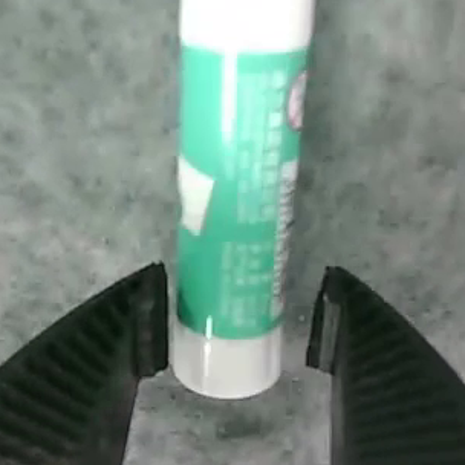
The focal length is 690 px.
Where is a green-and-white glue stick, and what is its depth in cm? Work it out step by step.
Position in the image: (240, 135)
Endpoints: (178, 138), (298, 144)
Size in the image = sqrt((298 - 178)**2 + (144 - 138)**2) = 120 px
Physical size ~ 1.9 cm
Distance from the camera = focal length * physical size / size in the image = 690 * 1.9 / 120 = 10.9 cm
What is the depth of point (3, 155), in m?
0.122
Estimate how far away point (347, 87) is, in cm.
12.1
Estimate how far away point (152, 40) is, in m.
0.117
